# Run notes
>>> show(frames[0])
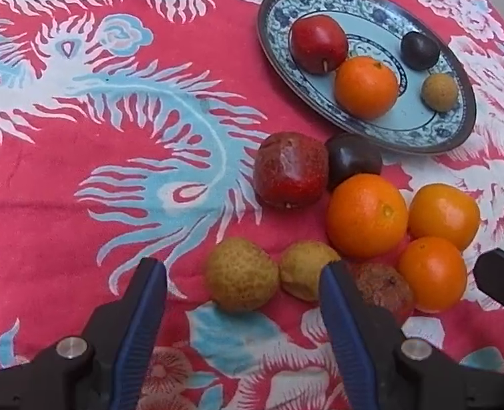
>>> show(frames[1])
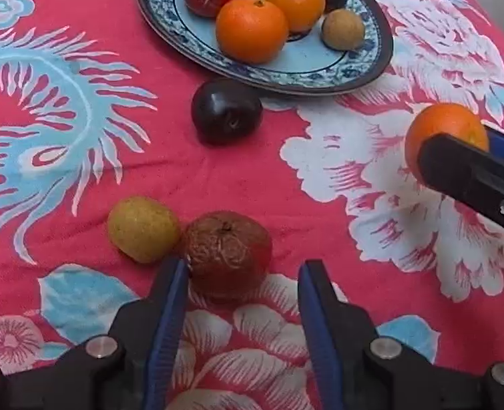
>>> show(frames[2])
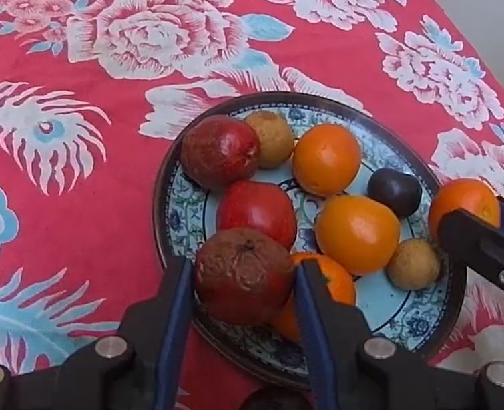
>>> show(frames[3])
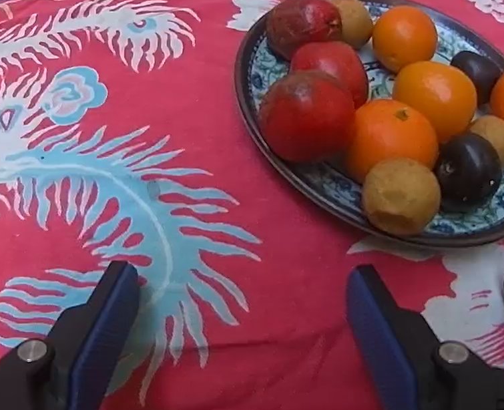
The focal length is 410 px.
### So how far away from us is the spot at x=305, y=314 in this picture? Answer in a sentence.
Along the camera's viewing axis, the spot at x=305, y=314 is 12.4 cm out.

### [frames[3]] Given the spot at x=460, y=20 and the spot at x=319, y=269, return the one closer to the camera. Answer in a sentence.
In the comparison between the spot at x=460, y=20 and the spot at x=319, y=269, the closer to the camera is the spot at x=319, y=269.

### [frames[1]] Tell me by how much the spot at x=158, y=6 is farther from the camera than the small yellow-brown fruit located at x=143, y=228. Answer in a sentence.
The depth gap between the small yellow-brown fruit located at x=143, y=228 and the farther spot at x=158, y=6 is 6.0 cm.

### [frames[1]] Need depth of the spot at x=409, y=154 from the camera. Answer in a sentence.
Relative to the camera, the spot at x=409, y=154 sits at a depth of 14.5 cm.

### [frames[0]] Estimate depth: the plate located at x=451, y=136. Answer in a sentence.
The distance between the lens and the plate located at x=451, y=136 is 21.3 cm.

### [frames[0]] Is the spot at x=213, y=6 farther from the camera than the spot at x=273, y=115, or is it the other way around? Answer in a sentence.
Seen from the camera, of the spot at x=213, y=6 and the spot at x=273, y=115 the further one is the spot at x=213, y=6.

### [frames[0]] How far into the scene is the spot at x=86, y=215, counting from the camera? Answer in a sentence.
Measured from the camera, the spot at x=86, y=215 is 15.0 cm away.

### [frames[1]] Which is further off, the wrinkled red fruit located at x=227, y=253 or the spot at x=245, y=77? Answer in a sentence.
Given the wrinkled red fruit located at x=227, y=253 and the spot at x=245, y=77, the farther one from the lens is the spot at x=245, y=77.

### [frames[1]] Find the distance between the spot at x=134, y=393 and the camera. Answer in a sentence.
The camera sees the spot at x=134, y=393 at a depth of 7.2 cm.

